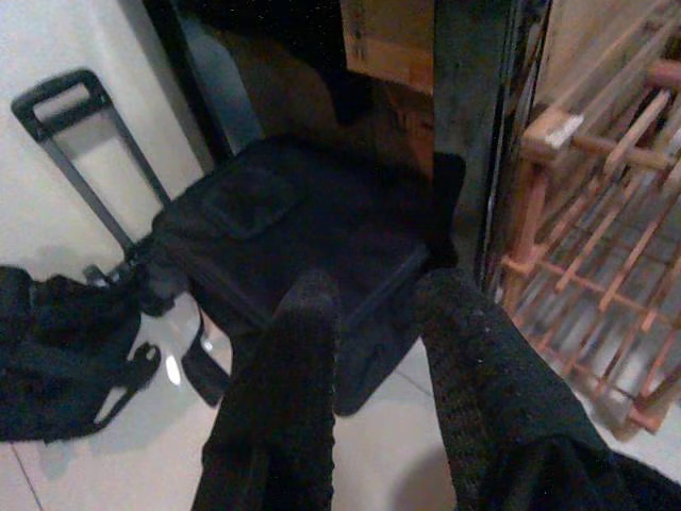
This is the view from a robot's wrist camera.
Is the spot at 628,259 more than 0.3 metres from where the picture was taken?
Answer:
Yes.
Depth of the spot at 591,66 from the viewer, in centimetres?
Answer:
That's 46 centimetres.
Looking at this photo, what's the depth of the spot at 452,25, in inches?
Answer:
It's roughly 15 inches from the lens.
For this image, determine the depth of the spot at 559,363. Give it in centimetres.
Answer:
69 centimetres, roughly.
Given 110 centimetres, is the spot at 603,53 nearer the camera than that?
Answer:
Yes.
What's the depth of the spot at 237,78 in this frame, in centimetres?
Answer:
Looks like 97 centimetres.
